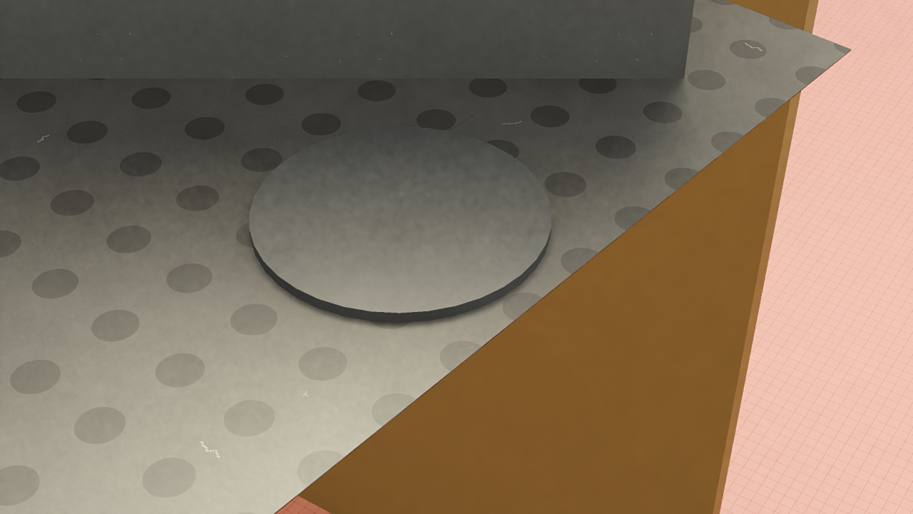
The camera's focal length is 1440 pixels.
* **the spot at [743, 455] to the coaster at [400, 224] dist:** 1.267 m
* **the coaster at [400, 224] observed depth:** 0.475 m
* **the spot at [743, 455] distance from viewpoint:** 1.668 m
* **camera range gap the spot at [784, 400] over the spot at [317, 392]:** 1.318 m
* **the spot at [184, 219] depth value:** 0.482 m
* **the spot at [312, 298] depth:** 0.447 m
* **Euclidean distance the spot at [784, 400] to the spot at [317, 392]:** 1.395 m
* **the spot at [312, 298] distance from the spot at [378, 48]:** 0.133 m
